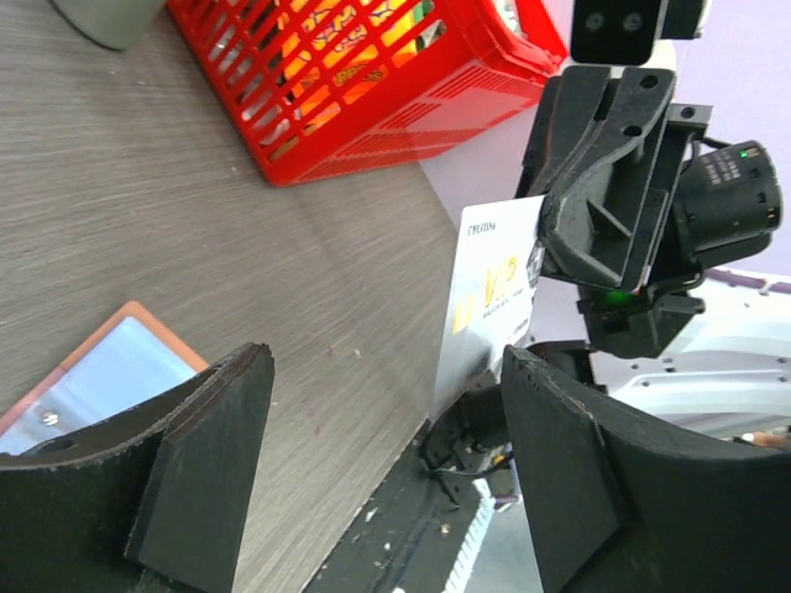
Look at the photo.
Estimate how much forward motion is left before the fingertips come level with the white credit card at column 498, row 260.
around 0.8 inches

What is the lateral distance, with direction, from the gripper tips to the white credit card at column 498, row 260?
right 1.3 inches

